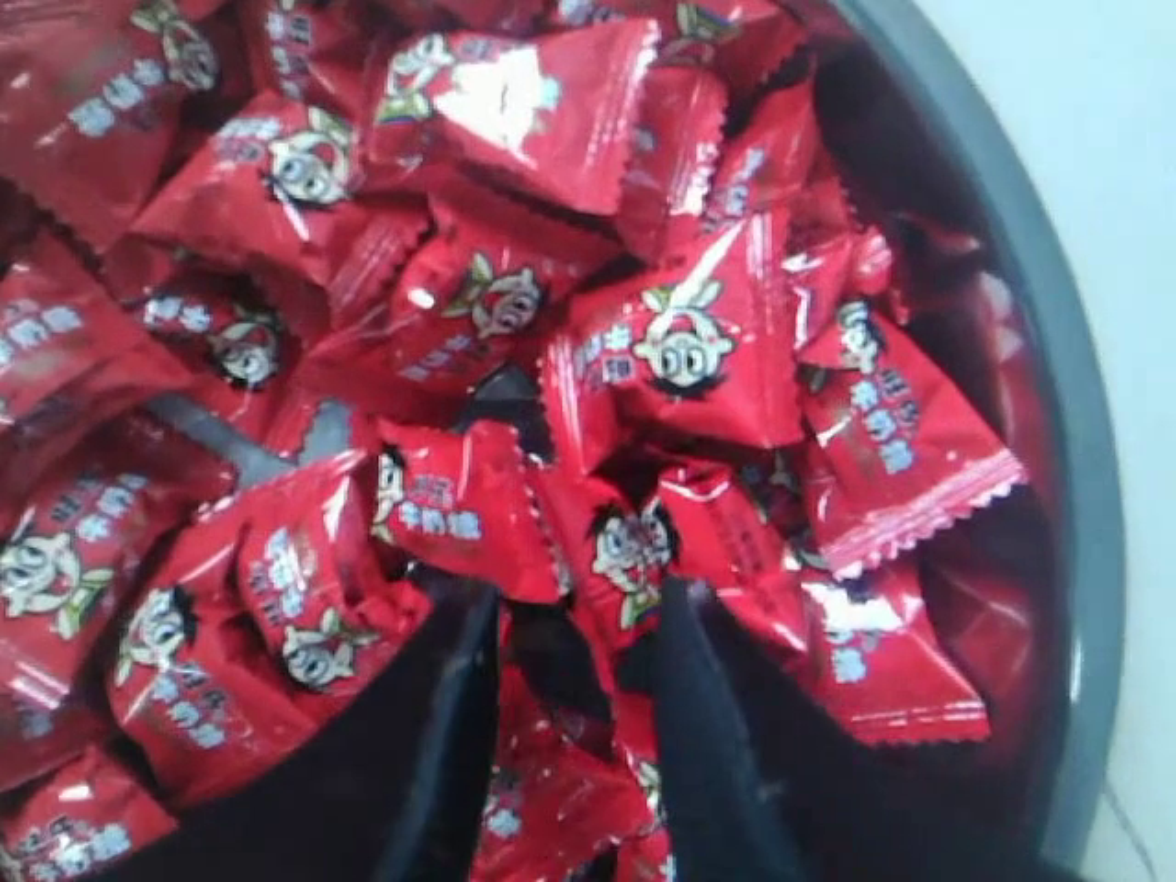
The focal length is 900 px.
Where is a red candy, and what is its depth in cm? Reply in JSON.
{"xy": [904, 460], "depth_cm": 13.0}
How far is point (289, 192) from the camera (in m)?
0.123
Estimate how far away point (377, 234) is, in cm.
12.7
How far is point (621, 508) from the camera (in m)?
0.130
